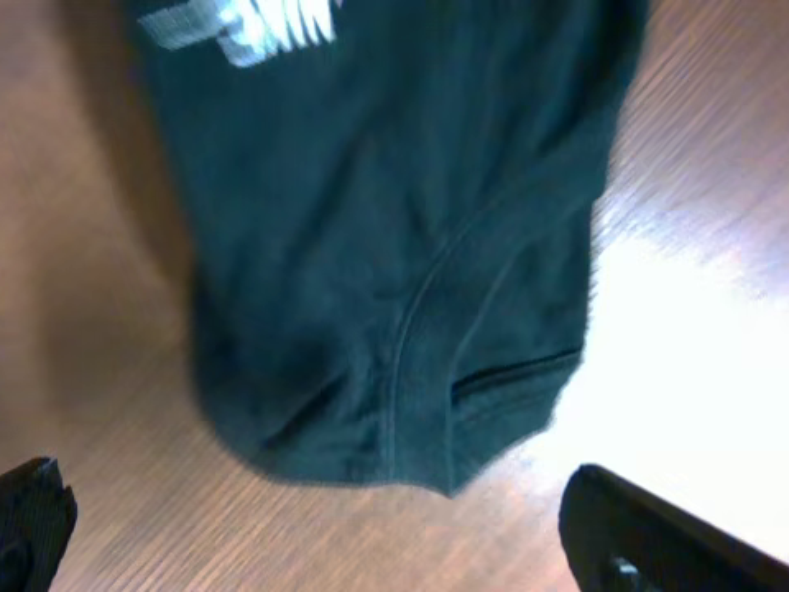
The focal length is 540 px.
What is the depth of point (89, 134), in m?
0.138
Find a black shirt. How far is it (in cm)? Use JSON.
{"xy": [388, 247], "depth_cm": 15.4}
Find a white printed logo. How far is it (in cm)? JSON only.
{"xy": [239, 25], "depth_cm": 14.0}
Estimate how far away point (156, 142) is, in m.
0.141
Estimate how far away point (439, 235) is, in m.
0.156
